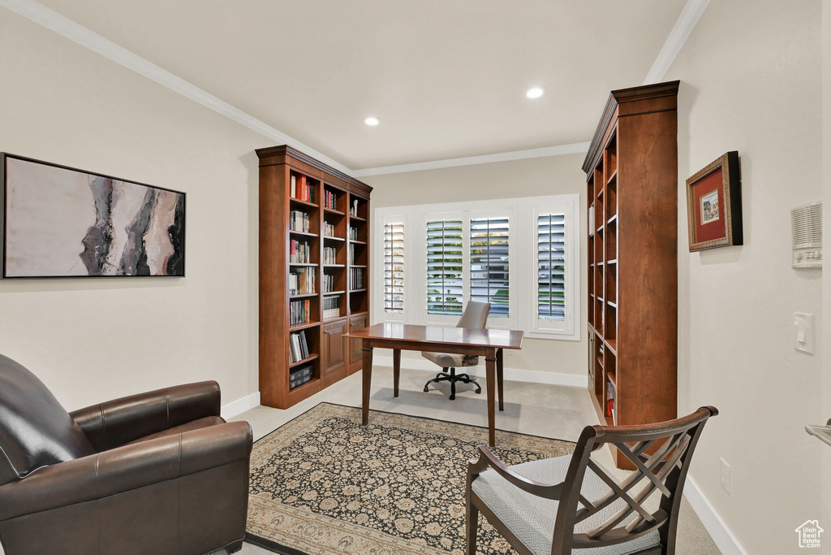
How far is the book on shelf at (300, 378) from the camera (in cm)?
377.0
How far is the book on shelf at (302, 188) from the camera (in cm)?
373.6
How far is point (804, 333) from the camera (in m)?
1.16
